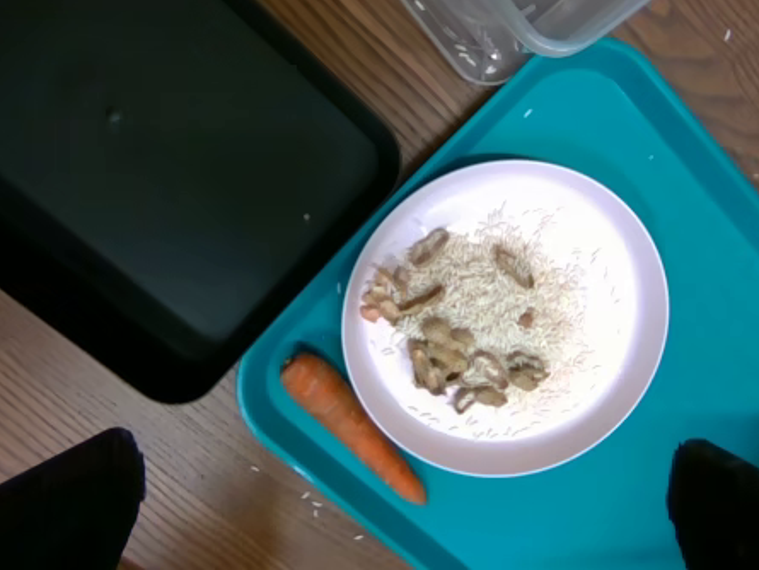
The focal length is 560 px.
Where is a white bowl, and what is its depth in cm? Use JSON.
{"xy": [597, 239], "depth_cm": 31.9}
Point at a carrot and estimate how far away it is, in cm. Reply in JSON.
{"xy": [316, 388], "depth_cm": 30.7}
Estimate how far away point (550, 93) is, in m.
0.305
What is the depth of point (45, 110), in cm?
28.7
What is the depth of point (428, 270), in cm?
31.3
